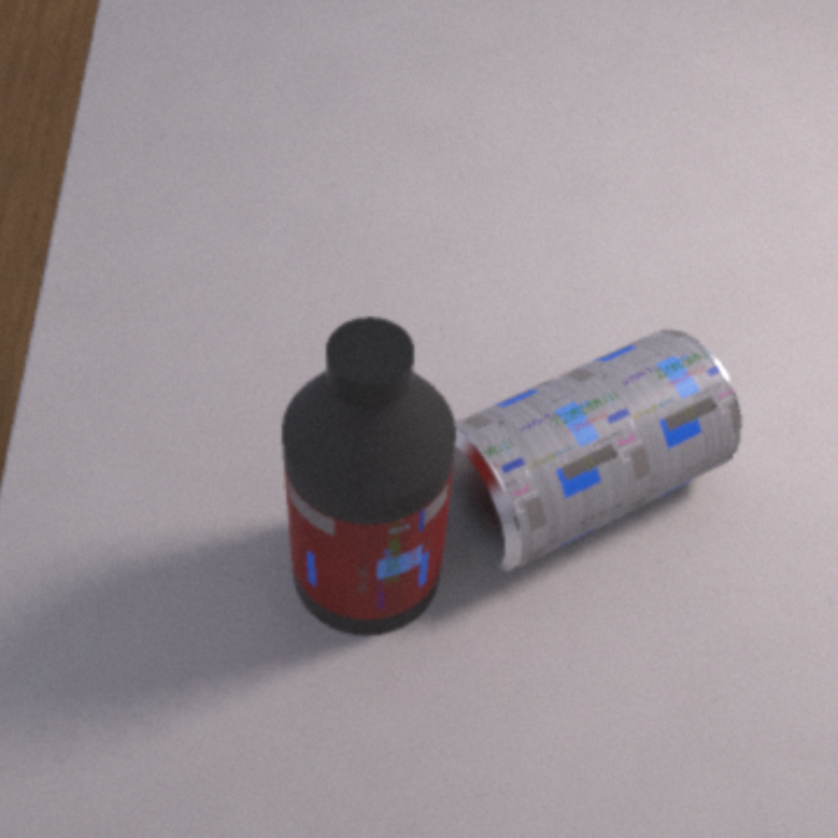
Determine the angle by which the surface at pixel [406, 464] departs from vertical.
about 33 deg

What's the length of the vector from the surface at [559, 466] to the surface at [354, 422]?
about 108 mm

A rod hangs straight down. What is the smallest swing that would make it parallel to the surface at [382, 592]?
about 0 deg

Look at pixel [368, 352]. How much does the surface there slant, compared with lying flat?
about 0 deg

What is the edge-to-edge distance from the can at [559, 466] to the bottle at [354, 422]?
about 11 mm

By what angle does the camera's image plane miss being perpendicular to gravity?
about 38 deg

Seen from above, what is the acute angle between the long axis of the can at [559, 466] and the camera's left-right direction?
about 31 deg

